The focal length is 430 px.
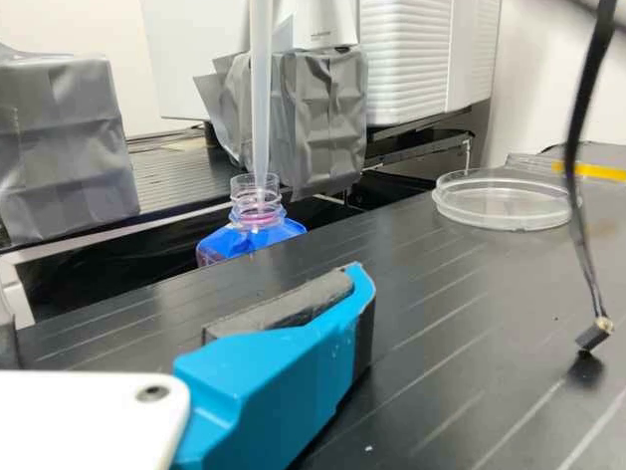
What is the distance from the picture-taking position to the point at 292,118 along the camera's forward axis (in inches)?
15.02

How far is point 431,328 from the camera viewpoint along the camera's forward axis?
18.1cm

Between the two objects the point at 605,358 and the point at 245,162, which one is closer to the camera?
the point at 605,358

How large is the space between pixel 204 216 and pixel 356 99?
18.2cm

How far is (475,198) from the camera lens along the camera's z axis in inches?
13.40

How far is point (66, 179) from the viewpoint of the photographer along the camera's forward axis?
0.30m

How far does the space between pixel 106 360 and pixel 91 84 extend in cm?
21.2

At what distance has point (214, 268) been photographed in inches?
9.78

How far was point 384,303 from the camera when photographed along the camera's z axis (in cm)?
20.2

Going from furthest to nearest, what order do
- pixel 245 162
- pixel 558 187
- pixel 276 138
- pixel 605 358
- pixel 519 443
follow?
pixel 245 162
pixel 276 138
pixel 558 187
pixel 605 358
pixel 519 443

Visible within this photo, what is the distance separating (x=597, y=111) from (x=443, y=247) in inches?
20.37

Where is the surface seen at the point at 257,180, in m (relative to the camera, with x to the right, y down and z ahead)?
(-0.040, -0.039, 0.312)

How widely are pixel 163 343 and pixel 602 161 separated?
0.45m

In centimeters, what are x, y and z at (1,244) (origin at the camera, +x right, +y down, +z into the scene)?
(-21.2, 0.6, 29.9)

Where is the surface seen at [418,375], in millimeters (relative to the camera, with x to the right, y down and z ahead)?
(37, 50, 154)

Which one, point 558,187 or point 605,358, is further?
point 558,187

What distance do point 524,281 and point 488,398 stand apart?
9.4 cm

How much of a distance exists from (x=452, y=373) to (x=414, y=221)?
0.17 meters

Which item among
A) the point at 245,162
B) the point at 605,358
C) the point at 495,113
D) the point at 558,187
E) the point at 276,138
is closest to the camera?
the point at 605,358

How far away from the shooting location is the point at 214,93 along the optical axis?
1.646 feet

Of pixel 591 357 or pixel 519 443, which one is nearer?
pixel 519 443

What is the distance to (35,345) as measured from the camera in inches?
7.24

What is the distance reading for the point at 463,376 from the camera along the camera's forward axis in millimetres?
152
